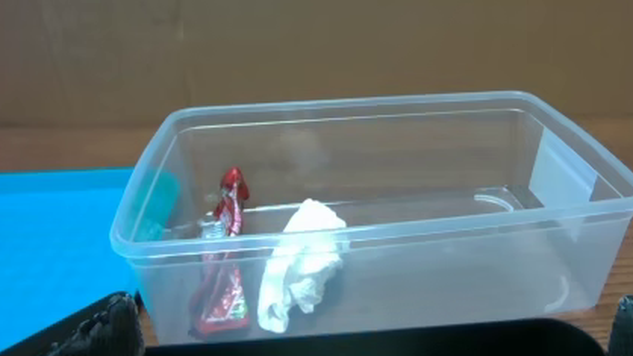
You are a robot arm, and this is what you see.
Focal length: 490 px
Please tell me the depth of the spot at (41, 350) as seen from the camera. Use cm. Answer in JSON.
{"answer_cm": 7.7}

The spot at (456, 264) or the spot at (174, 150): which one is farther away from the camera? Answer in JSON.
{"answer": "spot at (174, 150)"}

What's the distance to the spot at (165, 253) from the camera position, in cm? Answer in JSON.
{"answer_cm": 27.3}

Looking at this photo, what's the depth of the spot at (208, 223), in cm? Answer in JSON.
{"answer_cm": 43.9}

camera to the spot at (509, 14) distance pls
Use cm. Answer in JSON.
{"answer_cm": 56.7}

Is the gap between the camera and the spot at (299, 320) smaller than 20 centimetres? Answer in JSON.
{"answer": false}

